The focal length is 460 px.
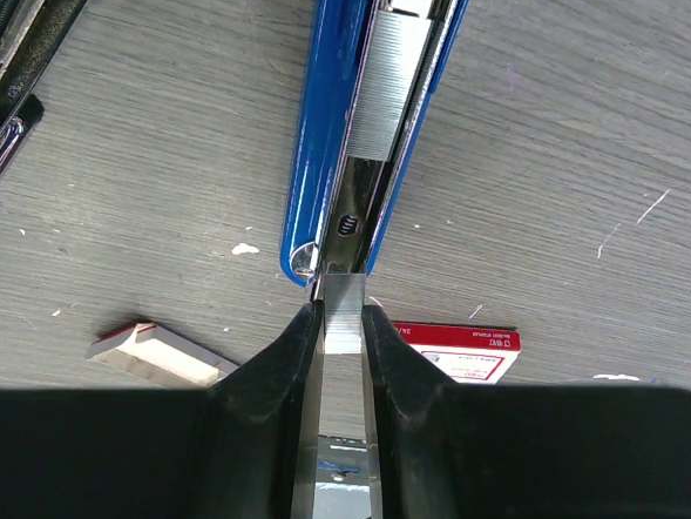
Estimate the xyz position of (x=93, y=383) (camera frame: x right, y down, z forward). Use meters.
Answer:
(-0.151, 0.074, 0.275)

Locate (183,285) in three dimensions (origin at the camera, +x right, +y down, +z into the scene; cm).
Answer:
(-7.0, 1.1, 20.1)

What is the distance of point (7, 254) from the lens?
18.4 cm

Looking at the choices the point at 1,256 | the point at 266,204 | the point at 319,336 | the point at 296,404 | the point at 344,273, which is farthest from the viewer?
the point at 1,256

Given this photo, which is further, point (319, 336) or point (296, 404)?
point (319, 336)

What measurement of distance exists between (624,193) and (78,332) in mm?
250

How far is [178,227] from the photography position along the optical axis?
0.172 m

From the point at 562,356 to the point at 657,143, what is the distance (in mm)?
144

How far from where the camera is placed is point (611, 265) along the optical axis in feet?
0.630

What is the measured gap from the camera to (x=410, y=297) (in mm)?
209

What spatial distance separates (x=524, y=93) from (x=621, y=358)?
0.636ft

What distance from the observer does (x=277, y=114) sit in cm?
13.6

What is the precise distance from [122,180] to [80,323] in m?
0.105

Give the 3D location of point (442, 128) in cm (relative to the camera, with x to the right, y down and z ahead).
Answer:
(3.0, -4.0, 14.0)

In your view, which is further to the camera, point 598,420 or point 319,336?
point 319,336

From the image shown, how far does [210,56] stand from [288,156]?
38 mm

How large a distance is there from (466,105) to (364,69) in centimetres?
4.8

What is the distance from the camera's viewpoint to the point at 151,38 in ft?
0.387

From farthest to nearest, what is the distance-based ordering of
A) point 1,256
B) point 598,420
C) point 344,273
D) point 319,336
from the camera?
point 1,256
point 344,273
point 319,336
point 598,420

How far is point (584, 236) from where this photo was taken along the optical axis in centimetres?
17.8

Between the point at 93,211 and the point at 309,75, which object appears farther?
the point at 93,211

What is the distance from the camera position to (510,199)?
6.41 inches

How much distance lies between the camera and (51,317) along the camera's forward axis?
21.9cm
